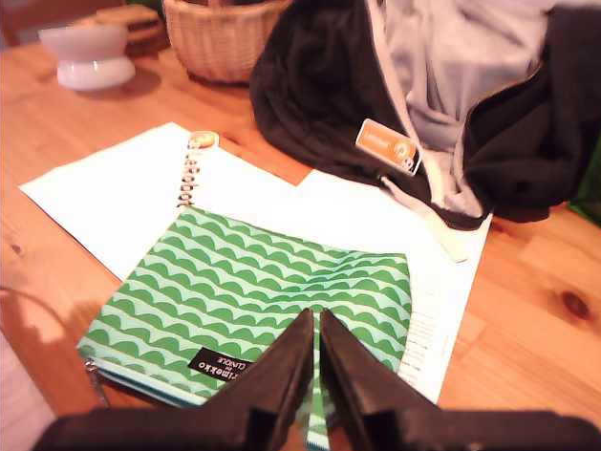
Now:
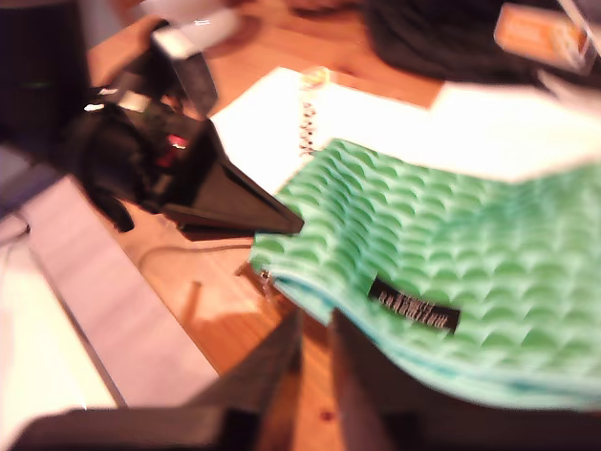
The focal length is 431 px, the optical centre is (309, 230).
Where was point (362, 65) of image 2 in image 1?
[247, 138]
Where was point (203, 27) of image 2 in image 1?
[97, 69]
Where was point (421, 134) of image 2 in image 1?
[288, 206]
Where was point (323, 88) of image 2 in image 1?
[209, 150]
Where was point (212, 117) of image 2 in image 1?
[92, 154]
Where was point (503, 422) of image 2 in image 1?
on the gripper
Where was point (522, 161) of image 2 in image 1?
[362, 241]
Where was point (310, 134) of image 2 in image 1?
[191, 188]
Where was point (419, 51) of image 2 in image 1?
[296, 138]
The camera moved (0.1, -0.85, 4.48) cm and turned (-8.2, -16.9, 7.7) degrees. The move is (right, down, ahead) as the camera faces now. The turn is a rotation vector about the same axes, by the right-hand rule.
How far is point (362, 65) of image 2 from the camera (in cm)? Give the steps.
Same point in image 1: (247, 138)
Lens distortion: small
Corrected for the turn = (247, 138) rotated by (8.2, 16.9, -7.7) degrees = (358, 72)
Disparity in y = 72 - 65 = 7 px, too small to triangulate
Depth ≈ 51.5 cm
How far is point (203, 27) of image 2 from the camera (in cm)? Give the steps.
Same point in image 1: (97, 69)
Lens distortion: small
Corrected for the turn = (97, 69) rotated by (8.2, 16.9, -7.7) degrees = (209, 36)
Disparity in y = 36 - 27 = 9 px, too small to triangulate
Depth ≈ 67.5 cm
